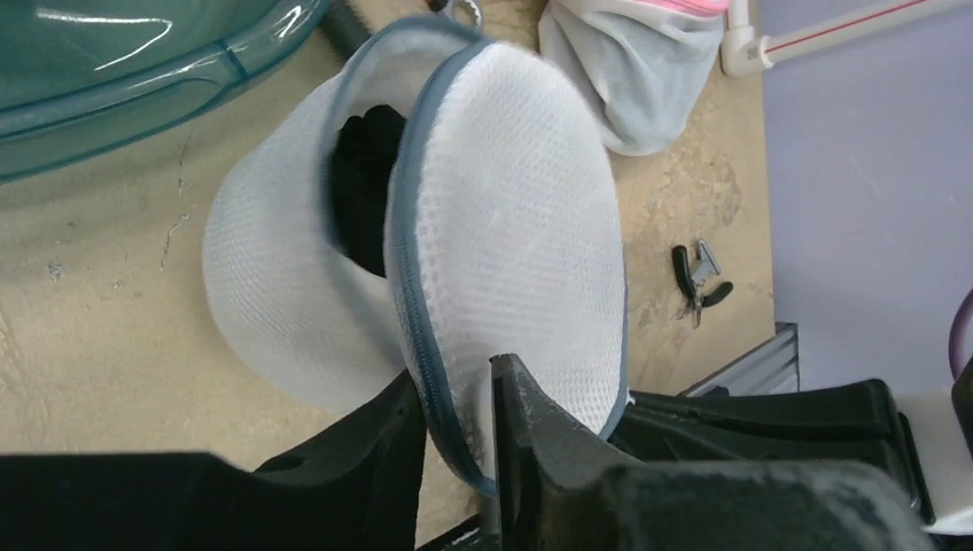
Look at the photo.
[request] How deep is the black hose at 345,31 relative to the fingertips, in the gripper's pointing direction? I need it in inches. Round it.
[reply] 8 inches.
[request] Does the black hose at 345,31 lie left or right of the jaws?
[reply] Left.
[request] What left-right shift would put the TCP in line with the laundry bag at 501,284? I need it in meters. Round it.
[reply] 0.01 meters right.
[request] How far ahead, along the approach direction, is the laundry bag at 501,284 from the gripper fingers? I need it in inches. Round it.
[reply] 1 inch.
